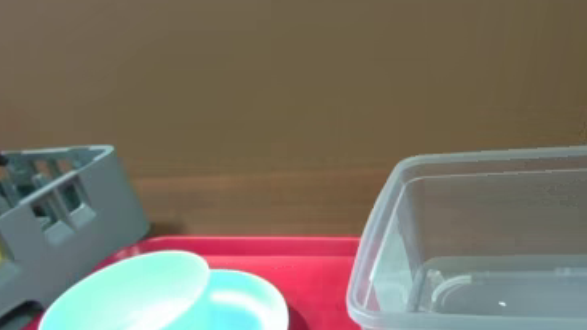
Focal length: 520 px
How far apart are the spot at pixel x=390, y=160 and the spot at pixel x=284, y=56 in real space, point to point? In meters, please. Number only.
0.175
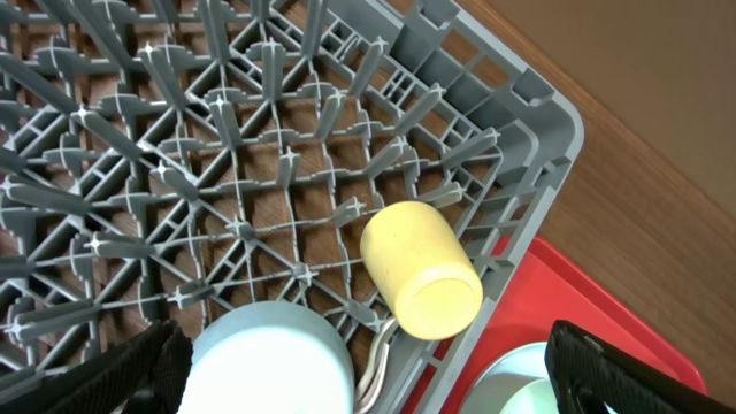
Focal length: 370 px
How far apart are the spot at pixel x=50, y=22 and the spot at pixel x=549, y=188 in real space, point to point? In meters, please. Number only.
0.408
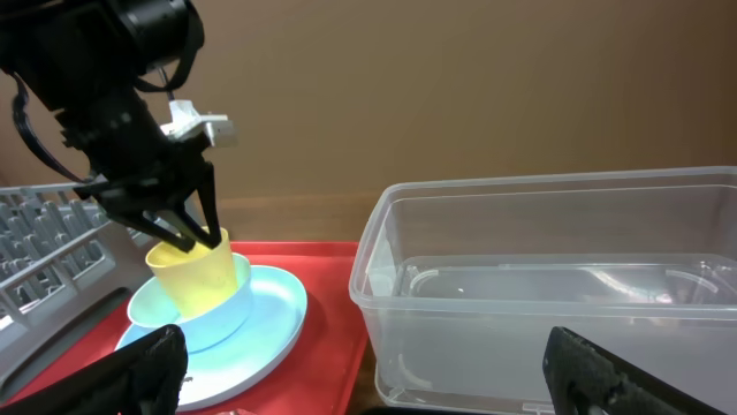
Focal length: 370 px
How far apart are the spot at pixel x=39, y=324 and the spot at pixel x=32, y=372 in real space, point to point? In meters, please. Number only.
0.043
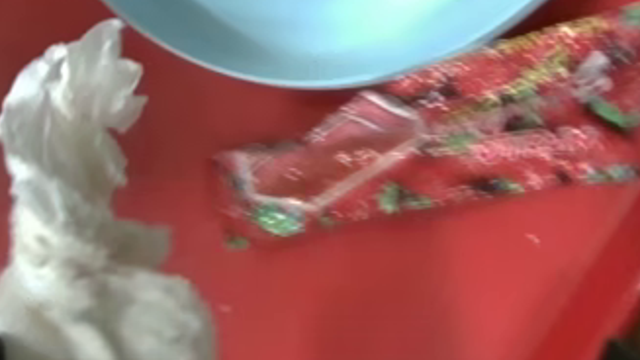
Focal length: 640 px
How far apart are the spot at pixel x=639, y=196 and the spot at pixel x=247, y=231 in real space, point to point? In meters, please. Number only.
0.125
